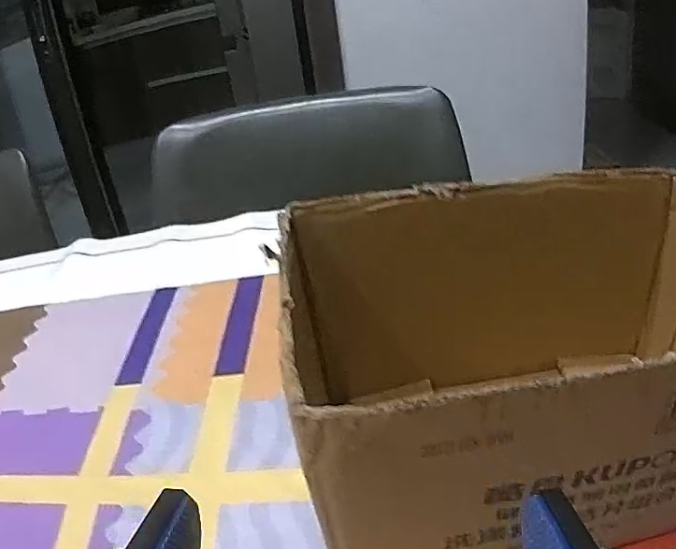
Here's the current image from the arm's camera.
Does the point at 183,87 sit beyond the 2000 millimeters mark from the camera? yes
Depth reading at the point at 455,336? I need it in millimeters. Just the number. 351
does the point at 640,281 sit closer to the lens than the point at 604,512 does no
